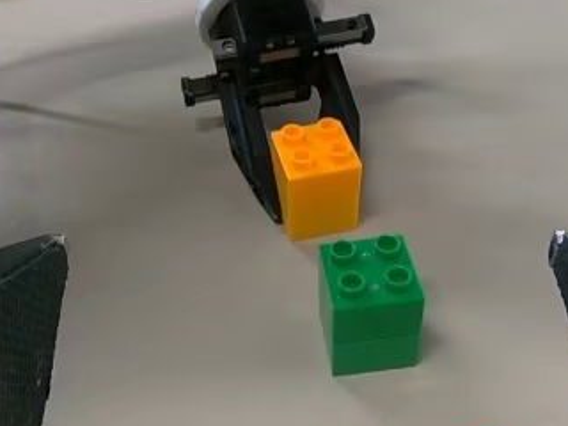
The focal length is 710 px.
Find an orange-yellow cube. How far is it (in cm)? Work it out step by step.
Position in the image: (316, 165)
Edge pixels: (278, 185), (360, 170)
Size in pixels = √((360 − 278)² + (185 − 170)²) = 83 px
Physical size ≈ 3.3 cm
Distance = focal length × physical size / size in pixels = 710 × 3.3 / 83 = 28.2 cm
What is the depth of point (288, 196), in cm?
28.4
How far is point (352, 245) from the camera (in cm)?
24.0
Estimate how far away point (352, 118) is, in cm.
32.5
